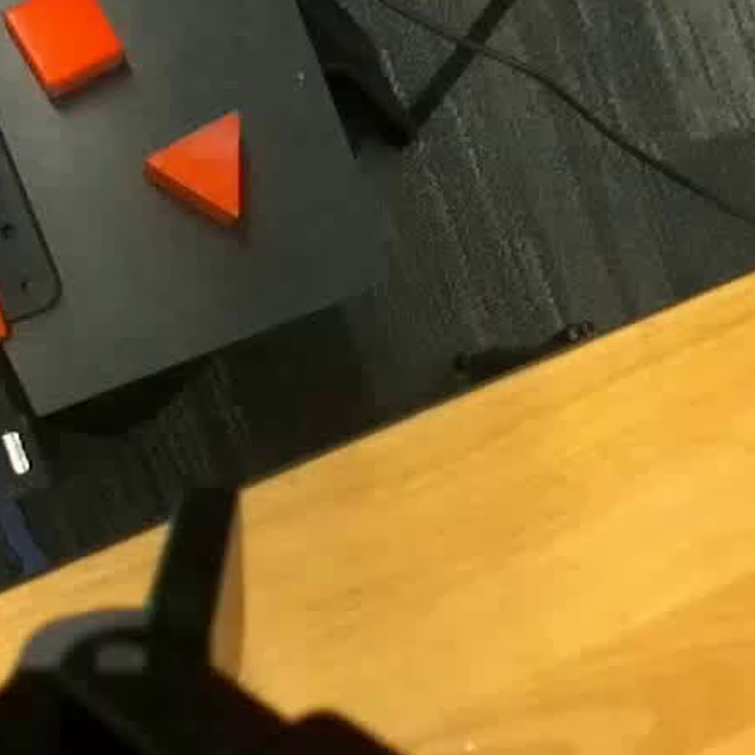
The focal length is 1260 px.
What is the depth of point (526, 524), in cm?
63.0
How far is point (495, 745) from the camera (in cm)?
63.2
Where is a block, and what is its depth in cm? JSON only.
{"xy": [67, 41], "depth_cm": 55.5}
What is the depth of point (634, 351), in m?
0.638
